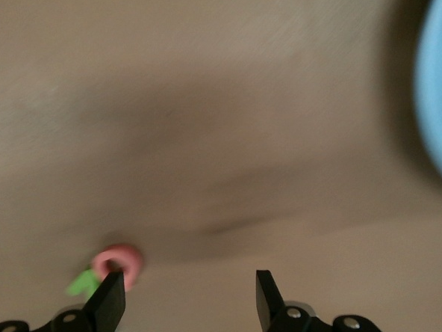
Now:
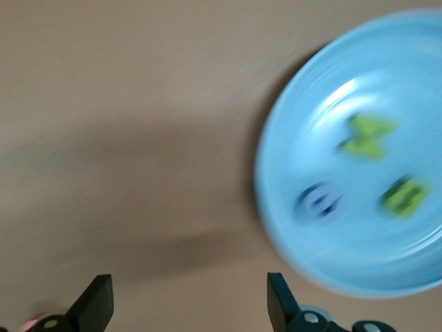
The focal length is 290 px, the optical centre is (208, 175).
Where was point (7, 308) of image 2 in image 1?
[79, 229]
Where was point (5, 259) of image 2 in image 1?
[74, 172]
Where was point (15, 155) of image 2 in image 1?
[81, 35]
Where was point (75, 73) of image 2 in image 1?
out of view
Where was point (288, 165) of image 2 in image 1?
out of view
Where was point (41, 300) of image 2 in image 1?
[116, 221]
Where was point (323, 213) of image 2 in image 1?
out of view
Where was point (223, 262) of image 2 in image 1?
[339, 178]
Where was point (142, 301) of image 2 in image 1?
[233, 225]
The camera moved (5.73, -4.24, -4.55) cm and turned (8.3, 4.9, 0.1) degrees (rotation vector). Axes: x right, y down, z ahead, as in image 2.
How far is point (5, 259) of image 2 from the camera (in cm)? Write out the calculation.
Match in image 1: (74, 172)
Lens distortion: small
Without the rotation = (74, 172) rotated by (-8.3, -4.9, -0.1) degrees = (41, 215)
Shift in y = 215 - 259 = -44 px
Pixels from centre = 215 - 175 = 40 px
Depth = (focal length × move down - pixels from centre × move ahead) / shift = (290 × (-4.24) - 40 × (-4.55)) / (-44) = (-1229.6 - (-182)) / (-44) = -1047.6 / (-44) = 23.8 cm
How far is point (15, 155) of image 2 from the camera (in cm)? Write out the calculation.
Match in image 1: (81, 35)
Lens distortion: small
Without the rotation = (81, 35) rotated by (-8.3, -4.9, -0.1) degrees = (58, 79)
Shift in y = 79 - 155 = -76 px
Pixels from centre = 79 - 175 = -96 px
Depth = (focal length × move down - pixels from centre × move ahead) / shift = (290 × (-4.24) - (-96) × (-4.55)) / (-76) = (-1229.6 - 436.8) / (-76) = -1666.4 / (-76) = 21.9 cm
